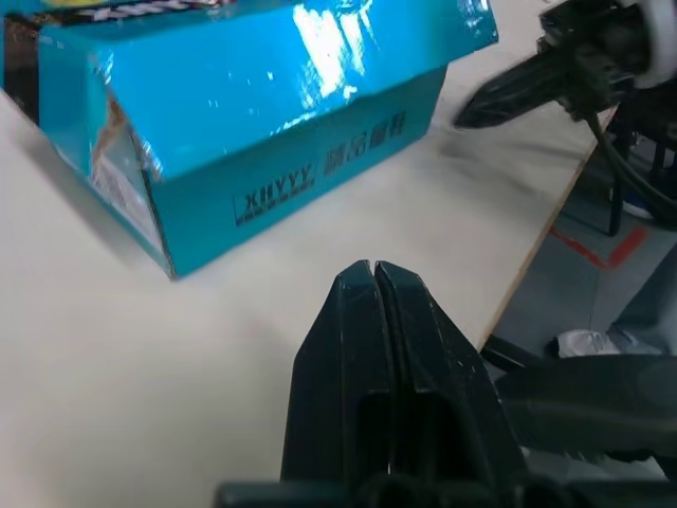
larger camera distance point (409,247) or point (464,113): Point (464,113).
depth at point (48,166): 9.7 inches.
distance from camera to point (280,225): 8.9 inches.
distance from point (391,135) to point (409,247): 3.3 inches.
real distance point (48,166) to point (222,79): 6.3 inches.
